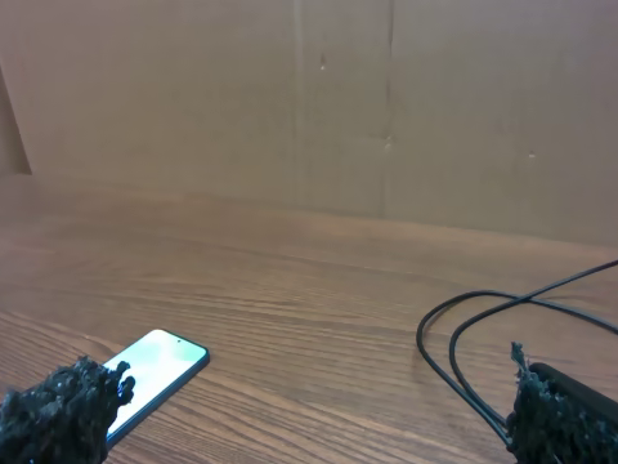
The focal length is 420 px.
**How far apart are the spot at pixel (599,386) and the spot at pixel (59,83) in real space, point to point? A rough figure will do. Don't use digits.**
nine hundred sixty-eight millimetres

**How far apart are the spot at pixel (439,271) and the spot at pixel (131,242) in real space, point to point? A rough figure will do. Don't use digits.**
four hundred thirty millimetres

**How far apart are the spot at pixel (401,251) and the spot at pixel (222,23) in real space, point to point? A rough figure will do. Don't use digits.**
four hundred thirty-nine millimetres

